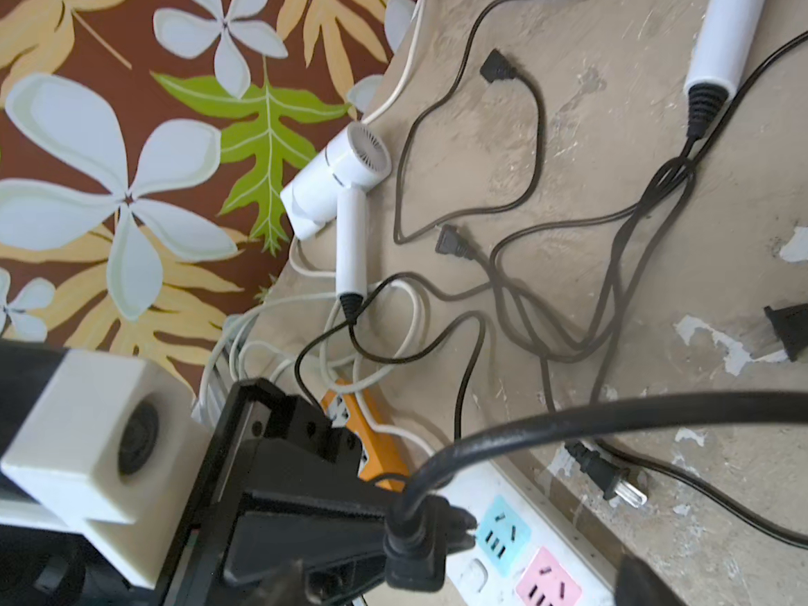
(1) Split the photo with one vertical cut so the white power strip and the black plug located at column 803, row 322 land in different parts: is the white power strip in the left or right part?
Solution: left
(2) Would the left-right distance between the black plug and the white power strip start shrinking if the black plug rolled toward the right of the picture?
Solution: no
(3) With pixel rows counted downward from the top edge, which has the larger row number, the white power strip or the black plug?
Solution: the white power strip
(4) If this picture were rotated 90 degrees clockwise, which of the black plug or the white power strip would be further left?
Solution: the white power strip
